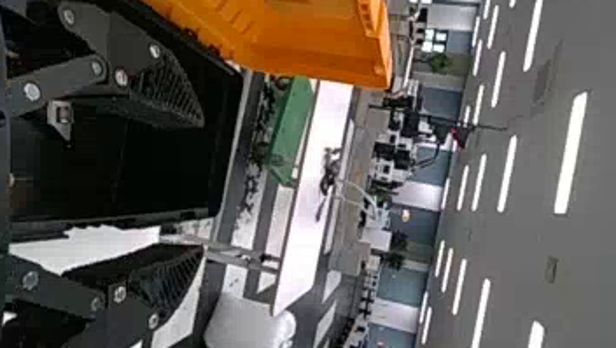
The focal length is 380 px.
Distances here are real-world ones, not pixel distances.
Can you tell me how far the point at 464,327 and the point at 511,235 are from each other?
2415 mm

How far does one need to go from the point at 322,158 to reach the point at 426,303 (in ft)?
36.495

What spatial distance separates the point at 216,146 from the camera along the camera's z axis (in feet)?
1.531

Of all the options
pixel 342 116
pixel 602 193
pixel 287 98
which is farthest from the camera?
pixel 602 193

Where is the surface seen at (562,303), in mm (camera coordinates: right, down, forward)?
(2366, 1205, 3348)

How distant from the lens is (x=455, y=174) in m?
11.383

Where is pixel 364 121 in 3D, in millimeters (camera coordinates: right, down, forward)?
(1018, -934, 6753)

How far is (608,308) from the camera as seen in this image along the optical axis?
2.655 meters

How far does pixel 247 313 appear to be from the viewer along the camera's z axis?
249.6cm

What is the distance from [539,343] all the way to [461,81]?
35.000 ft

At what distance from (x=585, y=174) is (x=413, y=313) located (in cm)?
995.0

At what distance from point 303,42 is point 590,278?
360.2 centimetres

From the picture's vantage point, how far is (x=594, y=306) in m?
2.828

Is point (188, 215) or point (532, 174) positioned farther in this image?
point (532, 174)

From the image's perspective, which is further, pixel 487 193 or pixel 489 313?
pixel 487 193

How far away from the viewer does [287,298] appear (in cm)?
146.4

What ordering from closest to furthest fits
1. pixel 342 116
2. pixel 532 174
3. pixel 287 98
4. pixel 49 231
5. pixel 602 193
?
pixel 49 231, pixel 342 116, pixel 287 98, pixel 602 193, pixel 532 174

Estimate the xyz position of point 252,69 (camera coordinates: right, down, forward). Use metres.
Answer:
(-0.065, -0.125, 0.461)

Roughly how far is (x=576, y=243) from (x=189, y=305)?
132.64 inches

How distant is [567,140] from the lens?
392.3 cm

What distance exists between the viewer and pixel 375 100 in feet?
23.143

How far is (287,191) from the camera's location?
3685 millimetres

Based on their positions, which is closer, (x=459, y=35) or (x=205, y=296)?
(x=205, y=296)
